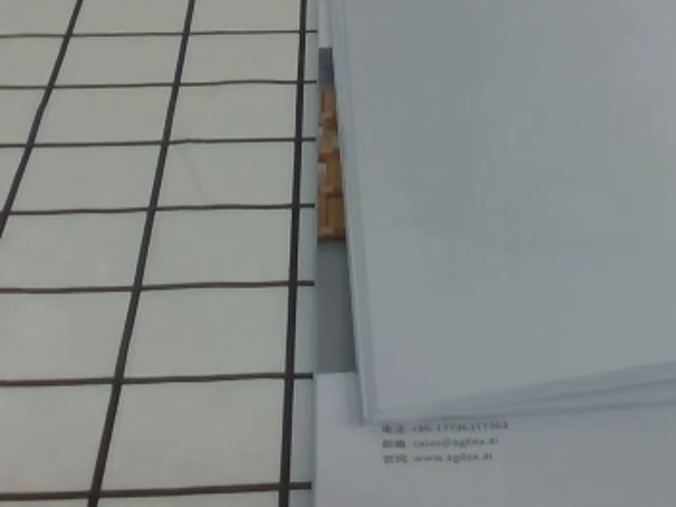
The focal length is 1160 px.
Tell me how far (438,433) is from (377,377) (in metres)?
0.025

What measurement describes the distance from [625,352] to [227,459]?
11.8 cm

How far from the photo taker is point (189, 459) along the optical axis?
0.329m

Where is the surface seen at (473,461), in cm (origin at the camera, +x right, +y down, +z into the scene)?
(3.8, 5.8, 32.1)

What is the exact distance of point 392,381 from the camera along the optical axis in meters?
0.338

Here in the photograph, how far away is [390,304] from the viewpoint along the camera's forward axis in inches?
14.29

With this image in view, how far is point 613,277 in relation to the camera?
0.354 metres

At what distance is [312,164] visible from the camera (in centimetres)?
43.8

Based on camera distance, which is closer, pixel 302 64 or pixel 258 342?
pixel 258 342

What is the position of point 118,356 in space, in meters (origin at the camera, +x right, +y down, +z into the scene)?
(-0.068, 0.032, 0.363)

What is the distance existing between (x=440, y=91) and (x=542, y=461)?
0.582 ft

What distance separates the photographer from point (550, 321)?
0.344m

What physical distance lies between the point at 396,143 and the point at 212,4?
0.514 ft

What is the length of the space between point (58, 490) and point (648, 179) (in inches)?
8.38

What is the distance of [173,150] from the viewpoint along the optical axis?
0.449 meters

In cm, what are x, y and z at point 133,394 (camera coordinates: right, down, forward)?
(-6.1, 4.2, 35.0)

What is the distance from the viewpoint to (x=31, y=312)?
0.380 metres

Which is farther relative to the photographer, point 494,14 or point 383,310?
point 494,14

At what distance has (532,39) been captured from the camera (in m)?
0.466

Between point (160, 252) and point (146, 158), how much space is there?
5.8cm

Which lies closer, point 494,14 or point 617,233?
point 617,233
